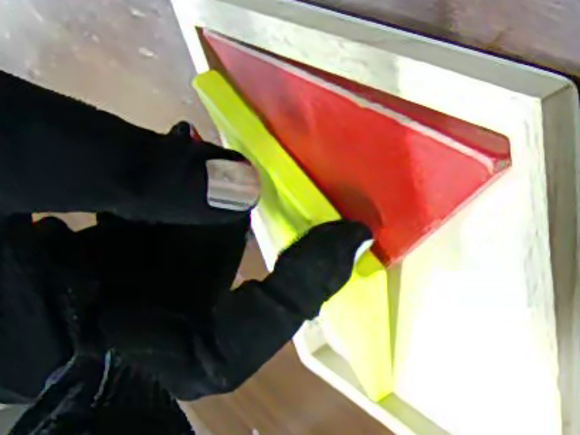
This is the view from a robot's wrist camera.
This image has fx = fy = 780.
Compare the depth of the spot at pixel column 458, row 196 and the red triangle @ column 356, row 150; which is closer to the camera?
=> Between the spot at pixel column 458, row 196 and the red triangle @ column 356, row 150, the one more in the foreground is the spot at pixel column 458, row 196.
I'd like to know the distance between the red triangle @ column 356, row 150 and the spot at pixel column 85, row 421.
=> Between the red triangle @ column 356, row 150 and the spot at pixel column 85, row 421, the distance is 14.8 centimeters.
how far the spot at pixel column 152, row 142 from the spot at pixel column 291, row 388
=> The Euclidean distance from the spot at pixel column 152, row 142 to the spot at pixel column 291, row 388 measures 26.6 centimeters.
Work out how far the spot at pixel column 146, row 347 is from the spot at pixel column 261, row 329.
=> A string stretched from the spot at pixel column 146, row 347 to the spot at pixel column 261, row 329 would measure 3.1 centimeters.
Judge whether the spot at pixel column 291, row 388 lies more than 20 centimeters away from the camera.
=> yes
